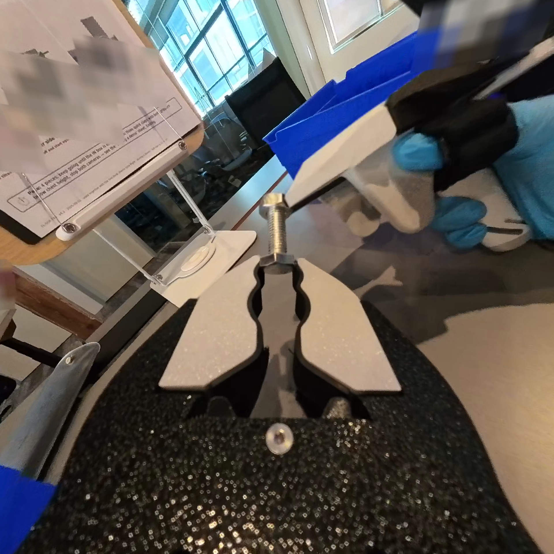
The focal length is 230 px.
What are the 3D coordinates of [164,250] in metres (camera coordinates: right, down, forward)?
(-1.732, -0.415, 3.573)

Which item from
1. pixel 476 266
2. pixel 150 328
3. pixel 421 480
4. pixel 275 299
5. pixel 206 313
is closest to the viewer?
pixel 421 480

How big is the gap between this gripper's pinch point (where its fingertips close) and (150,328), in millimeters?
289

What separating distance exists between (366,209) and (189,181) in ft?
10.836

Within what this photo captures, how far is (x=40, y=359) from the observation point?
4.703 feet

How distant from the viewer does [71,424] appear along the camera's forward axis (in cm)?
27.9

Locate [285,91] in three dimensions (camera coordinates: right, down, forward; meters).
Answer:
(0.052, -1.181, 1.484)

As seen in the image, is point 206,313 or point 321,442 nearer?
point 321,442

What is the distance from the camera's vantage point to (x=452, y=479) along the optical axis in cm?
4.4

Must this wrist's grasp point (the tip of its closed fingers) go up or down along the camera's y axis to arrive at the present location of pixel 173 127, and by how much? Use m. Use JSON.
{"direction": "up", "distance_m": 0.221}

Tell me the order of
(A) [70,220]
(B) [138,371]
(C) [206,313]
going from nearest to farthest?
1. (B) [138,371]
2. (C) [206,313]
3. (A) [70,220]

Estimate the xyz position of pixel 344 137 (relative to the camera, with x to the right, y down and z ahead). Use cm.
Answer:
(3.1, -6.3, 10.5)

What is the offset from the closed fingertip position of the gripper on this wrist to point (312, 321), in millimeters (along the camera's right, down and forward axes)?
(13, 25, -59)

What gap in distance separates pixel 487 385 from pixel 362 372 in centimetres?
10.1

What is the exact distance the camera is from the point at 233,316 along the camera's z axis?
0.086m

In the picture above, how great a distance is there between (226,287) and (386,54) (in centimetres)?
47.8

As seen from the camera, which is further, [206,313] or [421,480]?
[206,313]

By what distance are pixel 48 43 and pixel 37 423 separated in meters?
0.450

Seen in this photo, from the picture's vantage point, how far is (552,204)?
0.407ft

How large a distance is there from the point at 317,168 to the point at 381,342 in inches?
3.23

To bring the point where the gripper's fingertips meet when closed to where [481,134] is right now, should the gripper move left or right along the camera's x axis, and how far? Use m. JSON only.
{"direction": "right", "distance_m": 0.092}

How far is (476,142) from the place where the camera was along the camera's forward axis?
10.5 centimetres

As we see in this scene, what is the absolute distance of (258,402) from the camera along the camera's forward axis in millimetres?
175

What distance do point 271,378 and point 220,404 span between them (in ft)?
0.443

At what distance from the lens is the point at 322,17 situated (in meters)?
3.182

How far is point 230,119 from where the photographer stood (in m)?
3.438
